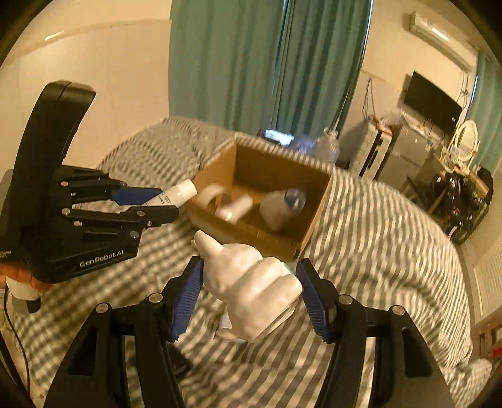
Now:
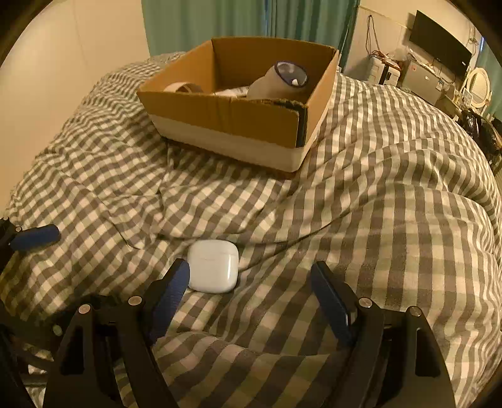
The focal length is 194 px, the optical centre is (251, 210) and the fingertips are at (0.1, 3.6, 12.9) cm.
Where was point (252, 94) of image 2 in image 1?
[264, 210]
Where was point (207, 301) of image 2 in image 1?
[232, 347]
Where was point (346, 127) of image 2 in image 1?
[327, 234]
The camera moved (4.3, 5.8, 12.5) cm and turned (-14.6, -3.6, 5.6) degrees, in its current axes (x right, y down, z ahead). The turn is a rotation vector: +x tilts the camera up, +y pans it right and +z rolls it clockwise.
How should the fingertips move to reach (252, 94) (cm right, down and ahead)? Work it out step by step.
In image 1: (264, 210)
Lens distortion: too large to triangulate
Depth ≈ 23.8 cm
Right of the camera ≈ 0.2 cm
Down from the camera ≈ -16.3 cm
From the fingertips = (right, down, depth) - fingertips = (0.2, -16.3, 23.8) - (0.1, 3.6, 12.9) = (0.1, -19.9, 10.9) cm
Would the fingertips close on that exact spot? no
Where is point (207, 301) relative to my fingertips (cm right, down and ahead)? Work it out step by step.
In image 1: (232, 347)
Lens distortion: too large to triangulate
Depth ≈ 15.1 cm
Right of the camera ≈ -3.7 cm
Down from the camera ≈ 7.9 cm
From the fingertips = (right, down, depth) - fingertips = (-3.7, 7.9, 15.1) - (0.1, 3.6, 12.9) = (-3.8, 4.3, 2.2) cm
Would the fingertips close on that exact spot? no
